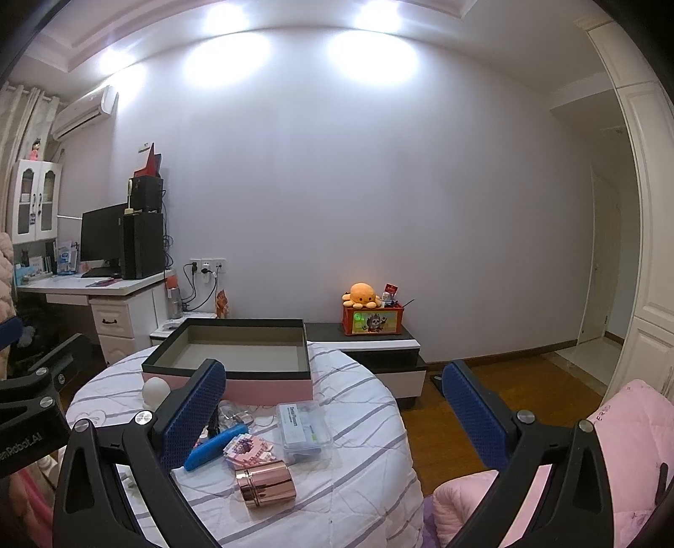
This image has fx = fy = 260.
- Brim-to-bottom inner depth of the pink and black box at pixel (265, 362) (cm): 5.2
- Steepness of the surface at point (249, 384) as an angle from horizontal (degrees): 85
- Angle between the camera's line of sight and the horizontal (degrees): 10
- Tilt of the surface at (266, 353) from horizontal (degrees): 1
